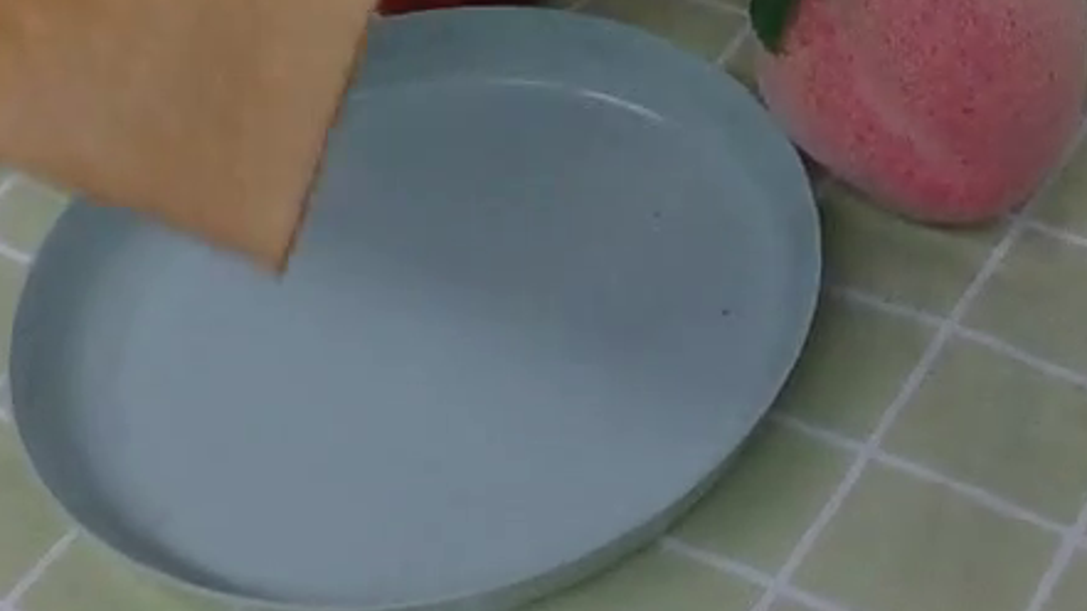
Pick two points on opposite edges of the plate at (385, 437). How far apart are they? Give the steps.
Actual span ≈ 18.0 cm
Edge pixels: (94, 535), (774, 126)
Apparent span = √((774 - 94)² + (535 - 126)²) = 794 px
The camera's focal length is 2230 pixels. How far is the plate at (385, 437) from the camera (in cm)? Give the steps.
Distance from the camera = focal length × actual span / apparent span = 2230 × 18.0 / 794 = 50.6 cm
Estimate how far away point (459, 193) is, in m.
0.55
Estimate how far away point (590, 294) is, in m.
0.52
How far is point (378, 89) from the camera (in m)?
0.58
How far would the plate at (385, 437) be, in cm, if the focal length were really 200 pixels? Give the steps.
Distance from the camera = focal length × actual span / apparent span = 200 × 18.0 / 794 = 4.5 cm
